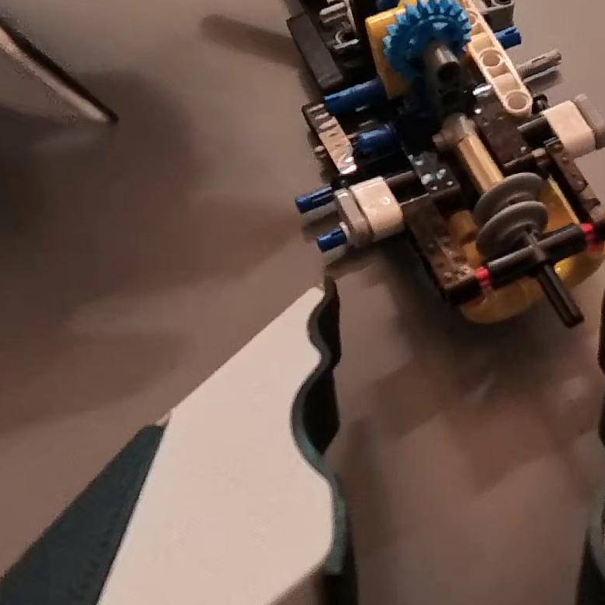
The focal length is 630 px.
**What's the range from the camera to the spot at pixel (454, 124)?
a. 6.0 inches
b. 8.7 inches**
a. 6.0 inches

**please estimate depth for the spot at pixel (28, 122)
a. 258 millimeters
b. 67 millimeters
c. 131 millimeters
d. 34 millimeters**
a. 258 millimeters

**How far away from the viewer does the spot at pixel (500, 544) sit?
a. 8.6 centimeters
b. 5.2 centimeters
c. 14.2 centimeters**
c. 14.2 centimeters

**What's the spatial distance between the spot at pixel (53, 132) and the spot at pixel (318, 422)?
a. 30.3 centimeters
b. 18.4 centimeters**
b. 18.4 centimeters

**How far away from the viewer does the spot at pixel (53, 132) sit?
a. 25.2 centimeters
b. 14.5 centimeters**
a. 25.2 centimeters

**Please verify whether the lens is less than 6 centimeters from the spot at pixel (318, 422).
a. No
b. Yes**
a. No

